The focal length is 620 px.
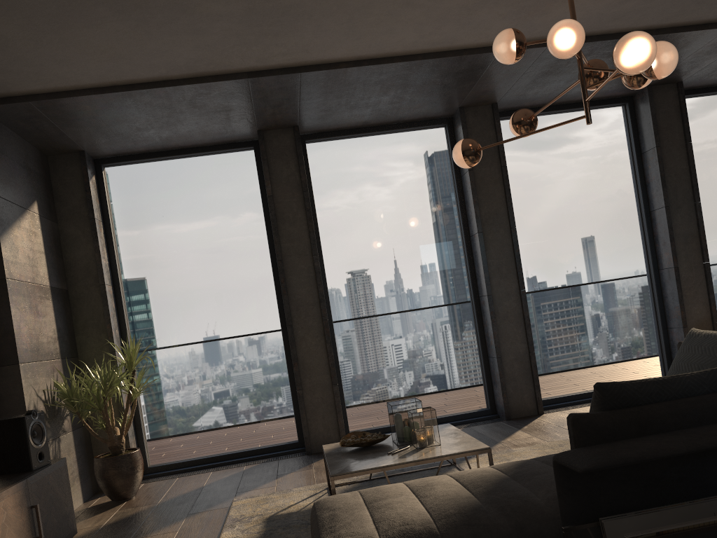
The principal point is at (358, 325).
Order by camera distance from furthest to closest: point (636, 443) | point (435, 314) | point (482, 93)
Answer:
point (435, 314), point (482, 93), point (636, 443)

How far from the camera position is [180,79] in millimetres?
4445

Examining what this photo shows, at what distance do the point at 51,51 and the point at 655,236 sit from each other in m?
5.57

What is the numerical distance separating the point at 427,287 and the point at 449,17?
260 cm

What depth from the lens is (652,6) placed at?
175 inches

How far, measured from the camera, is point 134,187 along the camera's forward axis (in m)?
5.82

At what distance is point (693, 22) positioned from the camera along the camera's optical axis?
15.9 feet

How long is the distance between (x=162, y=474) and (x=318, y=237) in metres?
2.65

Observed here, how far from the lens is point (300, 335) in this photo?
570 centimetres

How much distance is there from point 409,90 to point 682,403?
3833mm

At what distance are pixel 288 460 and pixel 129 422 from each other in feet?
4.60

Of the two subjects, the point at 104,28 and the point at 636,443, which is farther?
the point at 104,28

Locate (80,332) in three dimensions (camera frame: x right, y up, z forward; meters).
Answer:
(-2.47, -0.06, 5.50)

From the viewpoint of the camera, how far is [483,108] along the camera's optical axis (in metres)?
5.92

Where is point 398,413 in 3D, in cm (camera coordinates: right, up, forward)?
(25, -56, 392)

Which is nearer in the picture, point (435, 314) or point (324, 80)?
point (324, 80)

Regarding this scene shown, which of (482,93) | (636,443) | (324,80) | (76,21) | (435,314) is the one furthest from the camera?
(435,314)

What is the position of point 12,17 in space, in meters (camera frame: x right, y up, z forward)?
(-1.89, 1.68, 3.37)

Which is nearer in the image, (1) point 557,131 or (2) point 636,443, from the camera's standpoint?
(2) point 636,443

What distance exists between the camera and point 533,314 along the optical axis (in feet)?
20.4

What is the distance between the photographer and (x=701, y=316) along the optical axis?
6132 millimetres

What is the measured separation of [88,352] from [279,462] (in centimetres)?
196

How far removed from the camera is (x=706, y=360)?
3501 mm
